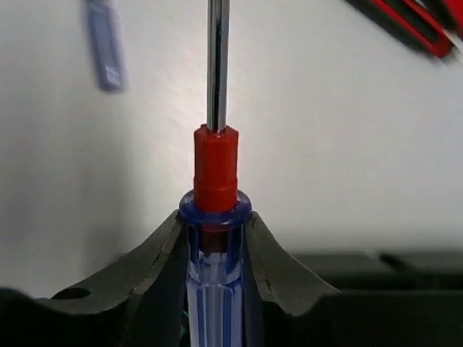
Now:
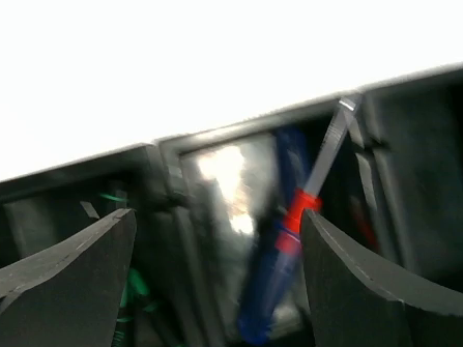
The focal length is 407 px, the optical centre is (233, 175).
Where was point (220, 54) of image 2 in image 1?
[324, 186]
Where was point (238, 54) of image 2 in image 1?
[337, 190]
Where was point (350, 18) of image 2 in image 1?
[423, 186]
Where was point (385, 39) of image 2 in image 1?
[440, 209]
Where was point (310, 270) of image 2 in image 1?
on the gripper
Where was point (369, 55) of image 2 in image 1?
[425, 218]
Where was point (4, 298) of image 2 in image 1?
on the gripper
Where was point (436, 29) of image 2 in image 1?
out of view
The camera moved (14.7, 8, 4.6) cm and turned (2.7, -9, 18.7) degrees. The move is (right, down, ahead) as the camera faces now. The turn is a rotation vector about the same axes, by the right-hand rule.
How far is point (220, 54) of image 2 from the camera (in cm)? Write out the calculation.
Match in image 1: (324, 186)
Lens distortion: small
Without the rotation = (324, 186) rotated by (-2.7, 9, -18.7) degrees = (395, 164)
Disparity in x = 395 − 220 = 175 px
Pixels from centre = 395 − 233 = 162 px
Depth = (focal length × move right − pixels from centre × move ahead) ÷ disparity = (407 × 14.7 − 162 × 4.6) ÷ 175 = (5982.9 − 745.2) ÷ 175 = 5237.7 ÷ 175 = 29.9 cm
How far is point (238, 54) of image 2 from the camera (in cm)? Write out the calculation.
Match in image 1: (337, 190)
Lens distortion: small
Without the rotation = (337, 190) rotated by (-2.7, 9, -18.7) degrees = (410, 163)
Disparity in x = 410 − 238 = 172 px
Pixels from centre = 410 − 233 = 177 px
Depth = (focal length × move right − pixels from centre × move ahead) ÷ disparity = (407 × 14.7 − 177 × 4.6) ÷ 172 = (5982.9 − 814.2) ÷ 172 = 5168.7 ÷ 172 = 30.1 cm
